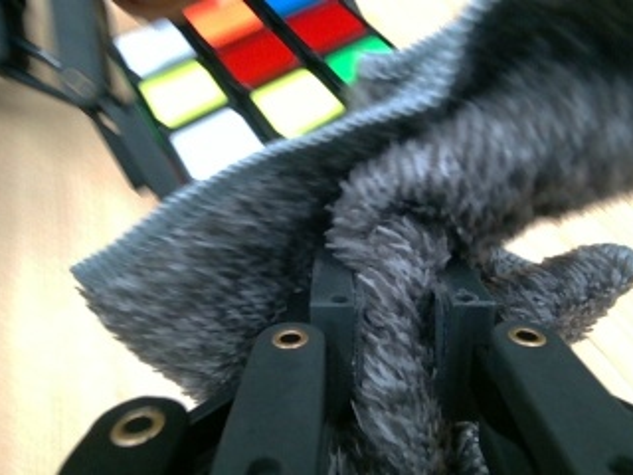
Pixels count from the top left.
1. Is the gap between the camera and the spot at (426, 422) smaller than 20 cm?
Yep.
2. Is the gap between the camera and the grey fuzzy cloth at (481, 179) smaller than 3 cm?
Nope.
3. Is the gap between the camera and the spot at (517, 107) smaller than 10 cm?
Yep.
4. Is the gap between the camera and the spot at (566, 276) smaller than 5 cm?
Nope.
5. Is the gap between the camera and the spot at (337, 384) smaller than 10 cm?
Yep.
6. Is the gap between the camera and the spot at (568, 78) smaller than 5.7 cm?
Nope.
